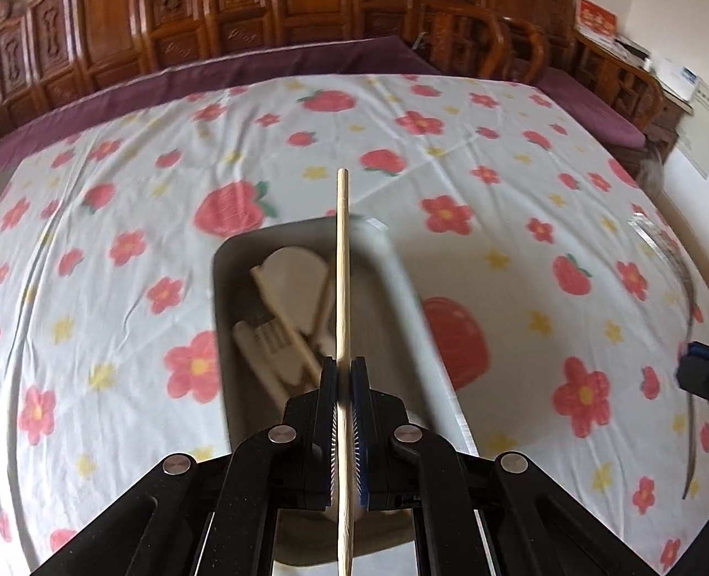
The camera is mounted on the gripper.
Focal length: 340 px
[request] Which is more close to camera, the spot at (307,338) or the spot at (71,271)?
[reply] The spot at (307,338).
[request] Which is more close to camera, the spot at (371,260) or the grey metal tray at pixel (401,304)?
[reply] The grey metal tray at pixel (401,304).
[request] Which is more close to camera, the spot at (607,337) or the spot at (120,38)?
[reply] The spot at (607,337).
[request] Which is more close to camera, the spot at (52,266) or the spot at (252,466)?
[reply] The spot at (252,466).
